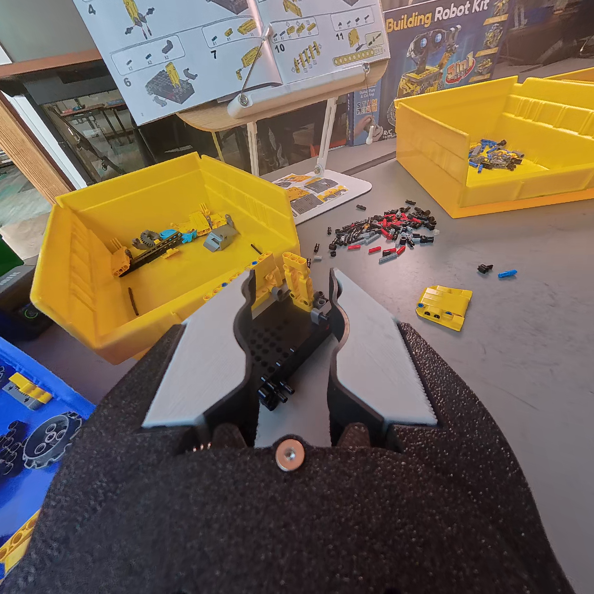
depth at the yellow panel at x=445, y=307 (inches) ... 9
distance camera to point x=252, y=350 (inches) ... 8
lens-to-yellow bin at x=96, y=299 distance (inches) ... 10
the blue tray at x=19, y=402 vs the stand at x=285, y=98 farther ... stand
